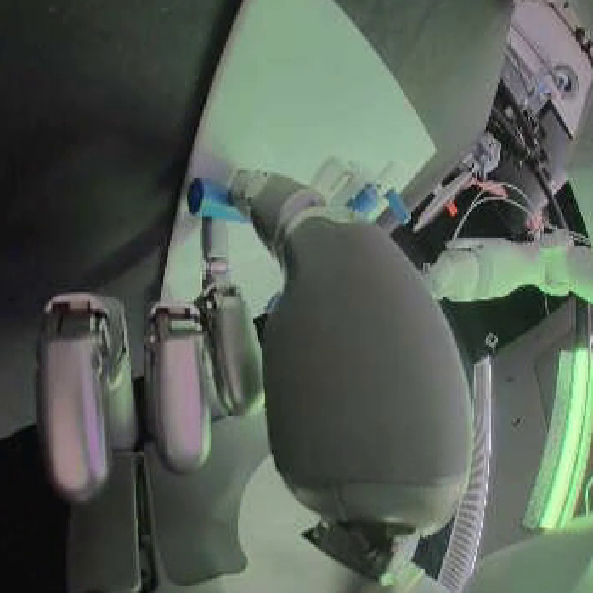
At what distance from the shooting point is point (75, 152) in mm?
50

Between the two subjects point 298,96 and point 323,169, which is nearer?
point 298,96

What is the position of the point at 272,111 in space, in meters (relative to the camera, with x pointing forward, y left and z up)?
(0.099, 0.010, 0.074)

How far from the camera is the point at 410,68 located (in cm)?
12.9

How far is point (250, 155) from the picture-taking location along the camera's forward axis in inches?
4.45

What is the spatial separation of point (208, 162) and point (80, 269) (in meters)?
0.086

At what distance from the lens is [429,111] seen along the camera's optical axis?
0.199 metres

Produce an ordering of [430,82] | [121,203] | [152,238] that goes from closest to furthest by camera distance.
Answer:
1. [121,203]
2. [152,238]
3. [430,82]

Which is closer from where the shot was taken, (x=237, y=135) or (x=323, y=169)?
(x=237, y=135)

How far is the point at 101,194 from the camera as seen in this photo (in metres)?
0.070

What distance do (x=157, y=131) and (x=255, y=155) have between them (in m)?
0.057

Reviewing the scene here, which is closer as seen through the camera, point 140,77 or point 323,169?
point 140,77

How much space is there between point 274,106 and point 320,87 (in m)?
0.030

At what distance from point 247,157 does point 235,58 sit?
0.159 ft

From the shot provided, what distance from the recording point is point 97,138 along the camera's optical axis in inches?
2.08

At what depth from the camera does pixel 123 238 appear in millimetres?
96

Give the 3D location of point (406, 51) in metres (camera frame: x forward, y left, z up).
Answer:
(0.113, -0.082, 0.130)

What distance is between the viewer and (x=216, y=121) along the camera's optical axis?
83 millimetres

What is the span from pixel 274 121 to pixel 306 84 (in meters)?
0.023

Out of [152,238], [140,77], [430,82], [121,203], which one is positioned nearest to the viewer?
[140,77]

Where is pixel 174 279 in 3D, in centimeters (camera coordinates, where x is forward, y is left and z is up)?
(15.7, 9.2, 1.0)

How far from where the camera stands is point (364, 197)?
0.191 meters

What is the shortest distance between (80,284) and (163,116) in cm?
9.7
